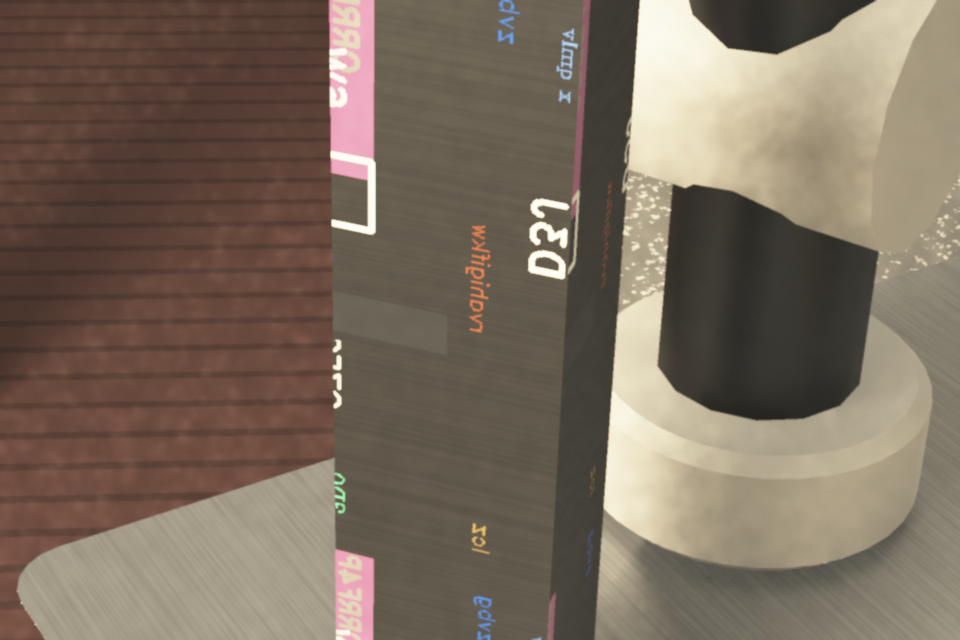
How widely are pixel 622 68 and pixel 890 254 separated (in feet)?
0.974

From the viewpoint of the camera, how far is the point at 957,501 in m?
0.566

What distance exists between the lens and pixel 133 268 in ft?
7.733

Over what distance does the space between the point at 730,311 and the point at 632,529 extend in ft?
0.209

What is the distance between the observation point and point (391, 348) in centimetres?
40.9

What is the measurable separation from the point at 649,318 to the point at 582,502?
14.1 cm

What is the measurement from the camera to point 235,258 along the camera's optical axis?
2.380 metres

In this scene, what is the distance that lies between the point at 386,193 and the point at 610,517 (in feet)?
0.613

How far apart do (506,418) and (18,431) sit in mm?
1750

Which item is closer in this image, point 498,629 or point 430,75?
point 430,75

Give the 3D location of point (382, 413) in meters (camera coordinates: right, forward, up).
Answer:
(-0.019, 0.418, -0.018)

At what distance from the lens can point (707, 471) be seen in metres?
0.522

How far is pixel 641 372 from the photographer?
1.804ft

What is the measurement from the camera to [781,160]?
484mm

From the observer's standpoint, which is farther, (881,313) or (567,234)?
(881,313)

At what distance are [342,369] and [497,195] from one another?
0.053m

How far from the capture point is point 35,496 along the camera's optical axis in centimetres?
201.2

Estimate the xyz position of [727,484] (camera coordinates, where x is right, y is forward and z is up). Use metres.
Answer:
(0.059, 0.523, -0.039)

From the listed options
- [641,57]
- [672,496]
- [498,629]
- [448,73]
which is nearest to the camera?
[448,73]

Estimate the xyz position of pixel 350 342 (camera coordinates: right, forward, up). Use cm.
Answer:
(-2.4, 41.2, -0.4)

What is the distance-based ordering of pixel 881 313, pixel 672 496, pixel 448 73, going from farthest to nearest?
pixel 881 313
pixel 672 496
pixel 448 73

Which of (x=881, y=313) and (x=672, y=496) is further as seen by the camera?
(x=881, y=313)

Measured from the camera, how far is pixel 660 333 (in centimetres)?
54.7
